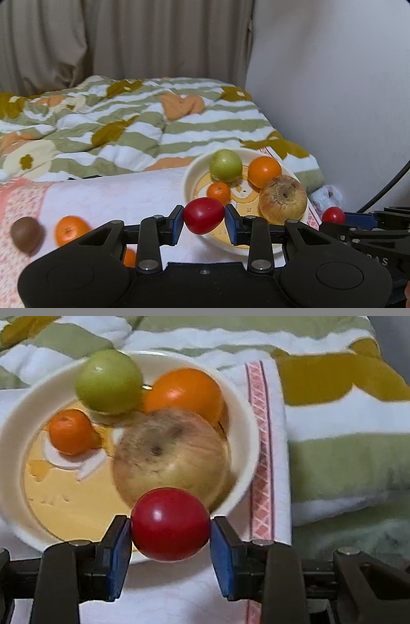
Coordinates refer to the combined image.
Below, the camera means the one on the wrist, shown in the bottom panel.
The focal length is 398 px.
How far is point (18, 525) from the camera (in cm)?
23.7
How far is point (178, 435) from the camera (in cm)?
23.2
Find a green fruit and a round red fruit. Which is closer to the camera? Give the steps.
Green fruit: at (109, 381), depth: about 30.7 cm
Round red fruit: at (169, 525), depth: about 13.4 cm
Compare the depths: 13.4 < 30.7
Closer: round red fruit
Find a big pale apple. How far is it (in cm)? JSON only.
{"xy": [169, 460], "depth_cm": 22.4}
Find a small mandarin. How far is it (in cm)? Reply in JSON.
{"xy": [71, 431], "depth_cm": 29.4}
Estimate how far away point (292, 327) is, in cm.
71.1
